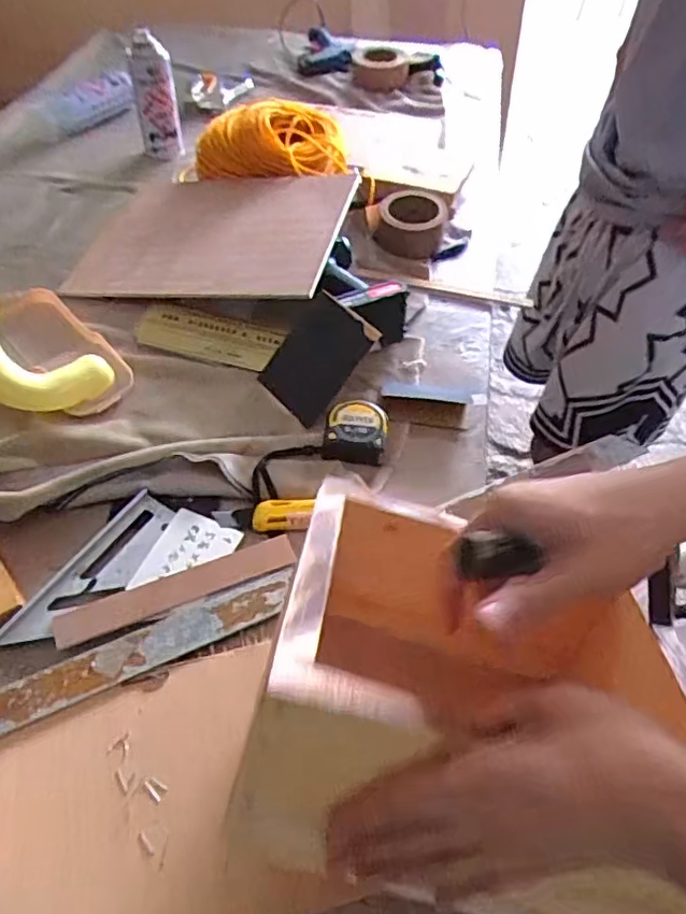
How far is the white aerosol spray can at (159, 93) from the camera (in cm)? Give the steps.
Edge pixels: (142, 28), (167, 160)
Physical size: about 22.2 cm
Size in the image = sqrt((167 - 142)^2 + (160 - 28)^2) = 134 px
Focal length: about 640 px
Depth = focal length * physical size / size in the image = 640 * 22.2 / 134 = 106.0 cm
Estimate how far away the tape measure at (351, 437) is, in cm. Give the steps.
Edge pixels: (355, 399), (355, 464)
Physical size: about 7.0 cm
Size in the image = 464 - 399 = 65 px
Depth = focal length * physical size / size in the image = 640 * 7.0 / 65 = 68.9 cm
